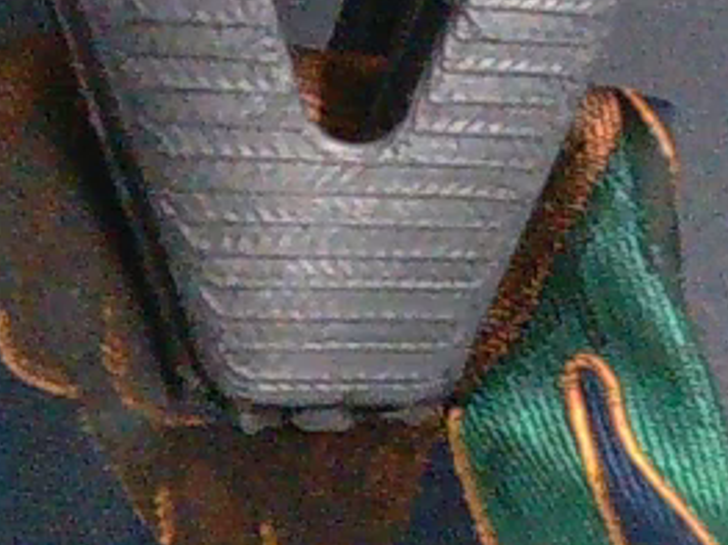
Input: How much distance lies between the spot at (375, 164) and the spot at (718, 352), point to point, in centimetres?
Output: 7.4 centimetres.
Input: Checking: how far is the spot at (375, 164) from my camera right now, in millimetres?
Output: 61 millimetres.
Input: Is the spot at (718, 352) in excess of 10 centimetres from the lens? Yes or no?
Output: Yes.
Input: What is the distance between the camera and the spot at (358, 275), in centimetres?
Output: 6.3 centimetres.
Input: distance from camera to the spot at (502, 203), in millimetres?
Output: 65 millimetres.
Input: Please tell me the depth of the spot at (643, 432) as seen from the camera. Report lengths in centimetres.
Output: 6.7 centimetres.
